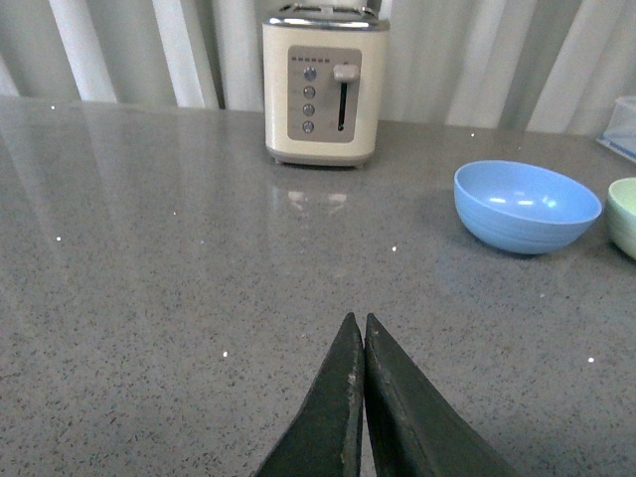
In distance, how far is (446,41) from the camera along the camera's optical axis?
0.67 metres

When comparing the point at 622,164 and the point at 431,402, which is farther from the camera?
the point at 622,164

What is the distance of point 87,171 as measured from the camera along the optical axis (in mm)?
507

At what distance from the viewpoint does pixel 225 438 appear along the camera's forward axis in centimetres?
22.1

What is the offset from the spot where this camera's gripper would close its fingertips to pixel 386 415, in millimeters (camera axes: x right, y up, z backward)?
(4, -11, 28)

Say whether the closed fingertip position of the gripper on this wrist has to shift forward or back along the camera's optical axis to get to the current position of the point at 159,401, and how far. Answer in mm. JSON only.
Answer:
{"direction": "forward", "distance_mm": 136}

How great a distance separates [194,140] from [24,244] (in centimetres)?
30.9

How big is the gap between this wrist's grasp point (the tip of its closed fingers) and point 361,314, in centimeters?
21.2

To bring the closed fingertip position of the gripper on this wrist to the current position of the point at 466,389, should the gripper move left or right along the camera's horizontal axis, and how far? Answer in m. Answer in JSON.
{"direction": "right", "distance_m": 0.088}

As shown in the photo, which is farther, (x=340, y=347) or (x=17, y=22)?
(x=17, y=22)

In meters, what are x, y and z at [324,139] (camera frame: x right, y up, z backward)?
(0.009, 0.134, -0.508)

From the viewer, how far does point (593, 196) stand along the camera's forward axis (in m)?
0.37

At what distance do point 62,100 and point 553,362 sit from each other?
0.90 meters

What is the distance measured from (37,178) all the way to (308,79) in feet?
1.16

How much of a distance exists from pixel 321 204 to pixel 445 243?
0.14 meters

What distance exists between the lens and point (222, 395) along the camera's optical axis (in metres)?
0.24

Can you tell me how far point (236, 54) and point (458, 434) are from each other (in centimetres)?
74.5

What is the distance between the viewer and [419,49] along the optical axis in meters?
0.67

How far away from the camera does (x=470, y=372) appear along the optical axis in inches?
10.57

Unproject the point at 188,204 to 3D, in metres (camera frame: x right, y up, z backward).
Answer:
(-0.146, 0.045, -0.447)

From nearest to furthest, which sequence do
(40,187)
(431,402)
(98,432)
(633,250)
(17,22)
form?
(431,402)
(98,432)
(633,250)
(40,187)
(17,22)

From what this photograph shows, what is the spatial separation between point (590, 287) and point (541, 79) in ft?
1.67

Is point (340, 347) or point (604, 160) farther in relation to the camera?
point (604, 160)

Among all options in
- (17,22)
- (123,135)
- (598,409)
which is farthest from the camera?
(17,22)

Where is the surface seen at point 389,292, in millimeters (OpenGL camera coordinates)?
(60, -41, -334)

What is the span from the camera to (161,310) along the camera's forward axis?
303mm

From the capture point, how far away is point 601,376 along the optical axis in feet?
0.89
